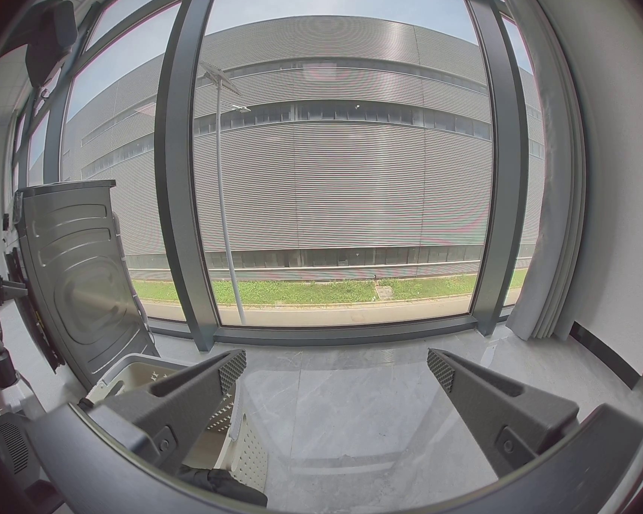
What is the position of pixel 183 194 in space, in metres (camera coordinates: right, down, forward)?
(-0.577, -0.255, 0.694)

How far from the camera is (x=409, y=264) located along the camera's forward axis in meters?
0.85

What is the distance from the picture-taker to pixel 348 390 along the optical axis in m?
0.65

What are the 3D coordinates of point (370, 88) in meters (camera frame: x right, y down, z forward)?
(0.188, -0.676, 0.606)

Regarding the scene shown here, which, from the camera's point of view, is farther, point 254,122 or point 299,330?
point 299,330

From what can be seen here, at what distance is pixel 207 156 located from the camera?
0.70 m

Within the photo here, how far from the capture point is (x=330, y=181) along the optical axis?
2.426 feet

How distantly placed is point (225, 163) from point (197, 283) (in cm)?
53.7

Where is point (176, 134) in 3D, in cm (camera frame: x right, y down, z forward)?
(-58.7, -48.4, 59.3)

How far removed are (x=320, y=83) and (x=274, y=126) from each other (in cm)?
25.3

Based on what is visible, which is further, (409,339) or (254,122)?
(409,339)

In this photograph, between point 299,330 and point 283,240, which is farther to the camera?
point 299,330

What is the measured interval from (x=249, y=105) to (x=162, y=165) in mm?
412

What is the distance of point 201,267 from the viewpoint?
83.6 cm

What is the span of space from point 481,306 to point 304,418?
100.5 centimetres

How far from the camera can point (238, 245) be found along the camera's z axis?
829 mm

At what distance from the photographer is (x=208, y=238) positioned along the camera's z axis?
82.0 centimetres

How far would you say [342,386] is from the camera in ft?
2.20

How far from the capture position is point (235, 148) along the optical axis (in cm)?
69.4

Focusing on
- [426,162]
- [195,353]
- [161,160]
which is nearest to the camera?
[161,160]

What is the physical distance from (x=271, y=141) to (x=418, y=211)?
2.214 feet

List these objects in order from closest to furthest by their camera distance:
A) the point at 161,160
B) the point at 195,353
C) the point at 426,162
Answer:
the point at 161,160 < the point at 426,162 < the point at 195,353

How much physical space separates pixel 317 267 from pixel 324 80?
30.92 inches
